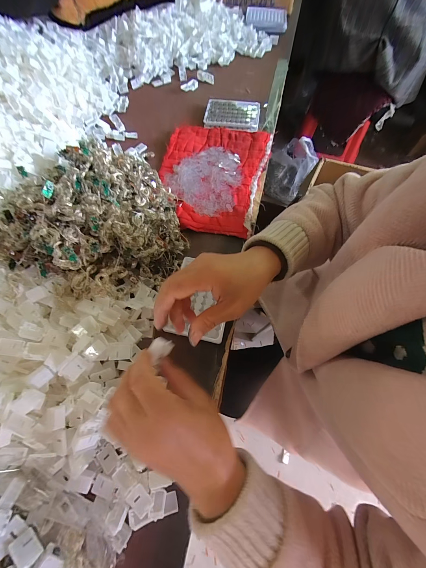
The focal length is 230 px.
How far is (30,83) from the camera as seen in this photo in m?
0.502

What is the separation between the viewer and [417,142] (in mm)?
1532

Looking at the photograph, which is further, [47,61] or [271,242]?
[47,61]

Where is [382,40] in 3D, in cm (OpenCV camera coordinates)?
(62.9, -90.6, 85.9)

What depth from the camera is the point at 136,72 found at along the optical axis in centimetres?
67.2

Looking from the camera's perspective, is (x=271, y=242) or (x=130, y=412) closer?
(x=130, y=412)

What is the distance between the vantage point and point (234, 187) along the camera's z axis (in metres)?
0.480

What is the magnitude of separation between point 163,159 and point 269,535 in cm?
60.2

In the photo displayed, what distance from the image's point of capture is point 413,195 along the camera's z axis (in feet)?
0.651

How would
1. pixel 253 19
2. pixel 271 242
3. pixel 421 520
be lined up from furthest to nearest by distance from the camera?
1. pixel 253 19
2. pixel 271 242
3. pixel 421 520

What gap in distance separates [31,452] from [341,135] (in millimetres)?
1577

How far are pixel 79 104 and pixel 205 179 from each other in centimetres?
37.8

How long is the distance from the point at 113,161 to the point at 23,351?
1.127 ft

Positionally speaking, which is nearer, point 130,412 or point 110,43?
point 130,412

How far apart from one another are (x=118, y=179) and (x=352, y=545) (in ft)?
1.649

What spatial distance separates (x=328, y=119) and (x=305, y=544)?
1444 mm

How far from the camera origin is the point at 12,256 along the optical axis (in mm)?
320

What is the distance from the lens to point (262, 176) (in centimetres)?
49.7

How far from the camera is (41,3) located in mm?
536

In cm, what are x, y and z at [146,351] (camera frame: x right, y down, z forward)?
(-6.8, 6.9, 23.5)

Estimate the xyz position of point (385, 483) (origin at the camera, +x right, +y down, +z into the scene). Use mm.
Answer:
(130, 151, 175)

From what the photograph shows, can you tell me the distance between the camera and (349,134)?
3.827 feet

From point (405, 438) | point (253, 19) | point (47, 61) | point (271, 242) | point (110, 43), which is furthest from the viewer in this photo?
point (253, 19)
